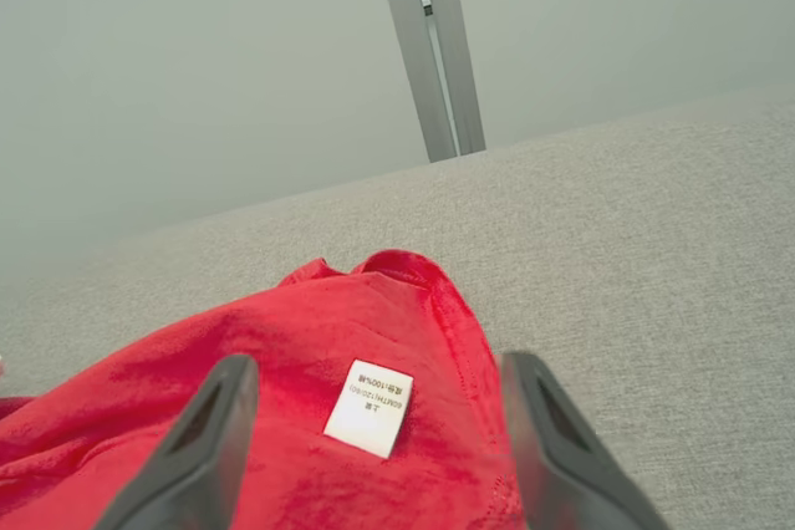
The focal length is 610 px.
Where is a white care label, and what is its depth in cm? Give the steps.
Position in the image: (371, 407)
Endpoints: (355, 445), (385, 369)
Size in pixels = sqrt((385 - 355)**2 + (445 - 369)**2) = 82 px
True size ~ 3.1 cm
Distance = focal length * true size / size in pixels = 610 * 3.1 / 82 = 23.1 cm
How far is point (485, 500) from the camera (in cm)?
20.7
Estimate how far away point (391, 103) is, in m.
0.75
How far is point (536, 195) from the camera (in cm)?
37.9
